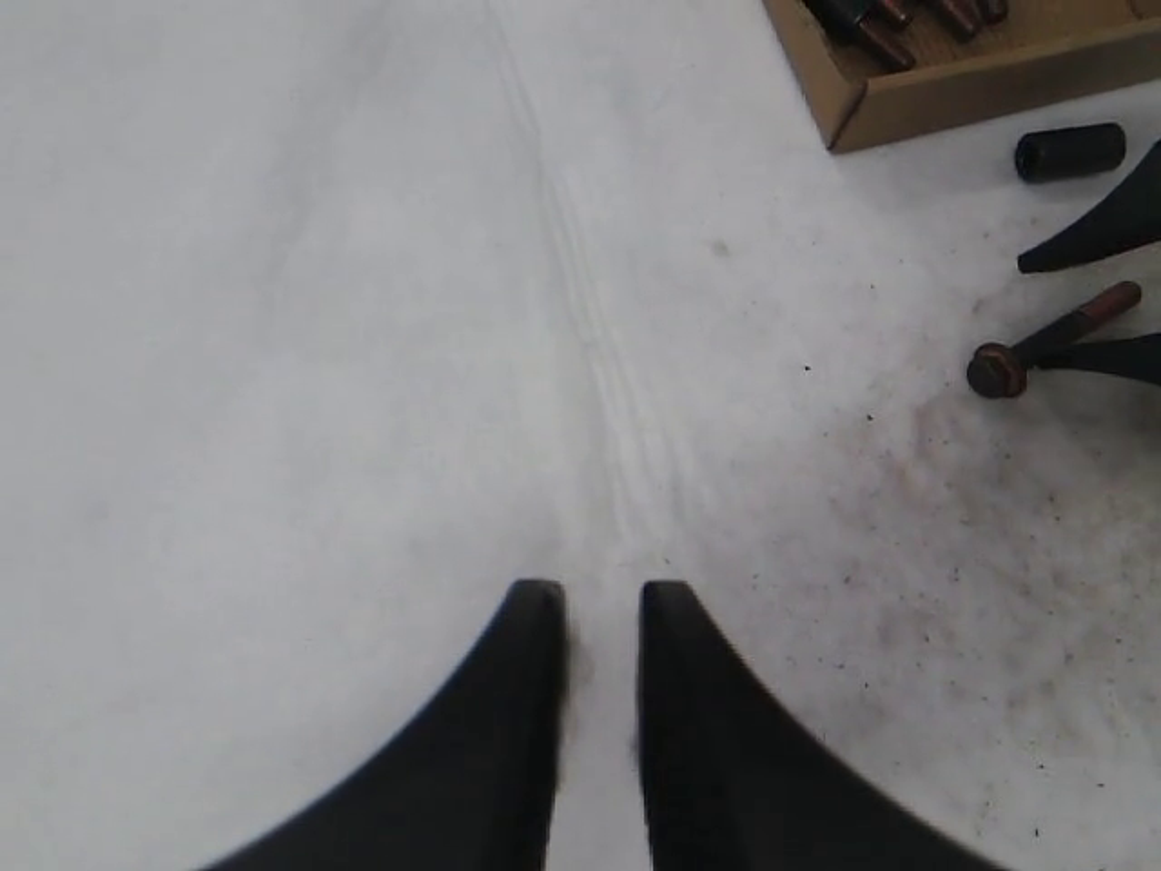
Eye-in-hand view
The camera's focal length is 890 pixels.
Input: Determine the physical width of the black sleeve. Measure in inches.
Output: About 0.7 in
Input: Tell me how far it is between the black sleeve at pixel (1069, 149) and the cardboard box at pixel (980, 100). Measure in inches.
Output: About 1.4 in
